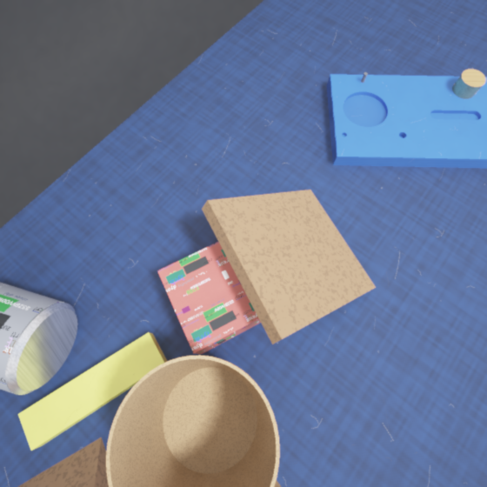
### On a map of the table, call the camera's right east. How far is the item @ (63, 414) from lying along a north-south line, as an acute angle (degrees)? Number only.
58

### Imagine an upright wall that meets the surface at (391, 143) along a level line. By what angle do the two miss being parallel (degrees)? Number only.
90

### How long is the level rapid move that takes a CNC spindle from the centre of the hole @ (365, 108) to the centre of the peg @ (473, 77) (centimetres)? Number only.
12.2

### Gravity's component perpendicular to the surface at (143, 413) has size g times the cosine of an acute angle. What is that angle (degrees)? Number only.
86

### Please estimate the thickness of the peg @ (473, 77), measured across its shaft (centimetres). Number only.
2.6

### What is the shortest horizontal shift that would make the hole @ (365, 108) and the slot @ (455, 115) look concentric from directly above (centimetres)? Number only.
10.2

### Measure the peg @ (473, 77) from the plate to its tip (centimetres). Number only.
1.8

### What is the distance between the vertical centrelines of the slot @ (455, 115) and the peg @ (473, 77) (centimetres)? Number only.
4.0

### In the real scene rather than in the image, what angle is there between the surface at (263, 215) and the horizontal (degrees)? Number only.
34

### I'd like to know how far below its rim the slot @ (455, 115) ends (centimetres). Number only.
0.5

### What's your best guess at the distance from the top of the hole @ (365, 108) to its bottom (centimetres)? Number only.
0.5

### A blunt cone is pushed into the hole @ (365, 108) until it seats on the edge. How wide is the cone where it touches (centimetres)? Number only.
5.1

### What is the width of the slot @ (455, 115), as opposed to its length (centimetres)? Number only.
1.3

